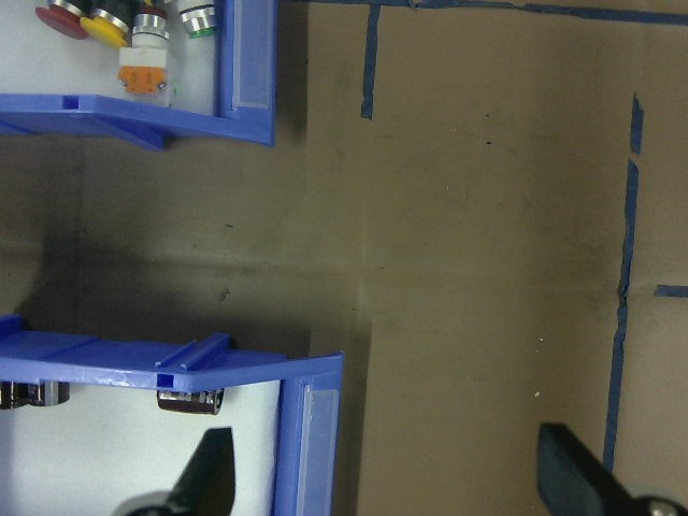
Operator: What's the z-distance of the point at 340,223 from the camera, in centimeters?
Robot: 44.4
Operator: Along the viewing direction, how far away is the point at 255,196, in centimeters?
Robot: 44.3
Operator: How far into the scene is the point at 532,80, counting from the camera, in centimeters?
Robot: 43.8
